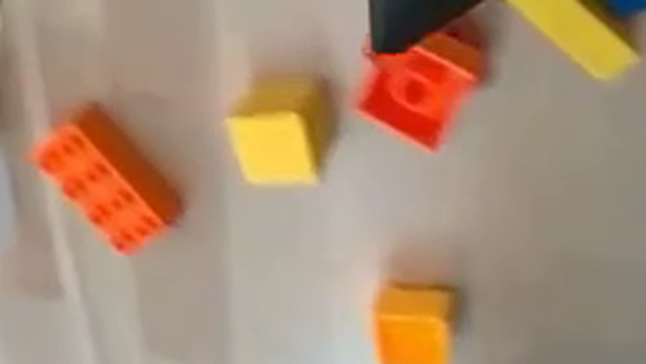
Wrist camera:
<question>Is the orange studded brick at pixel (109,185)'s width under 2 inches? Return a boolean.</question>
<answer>True</answer>
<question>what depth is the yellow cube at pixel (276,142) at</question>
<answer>12.3 inches</answer>
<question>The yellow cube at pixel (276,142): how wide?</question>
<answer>1.6 inches</answer>
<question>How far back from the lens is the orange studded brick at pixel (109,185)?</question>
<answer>14.3 inches</answer>
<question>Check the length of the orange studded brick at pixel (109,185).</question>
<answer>2.6 inches</answer>
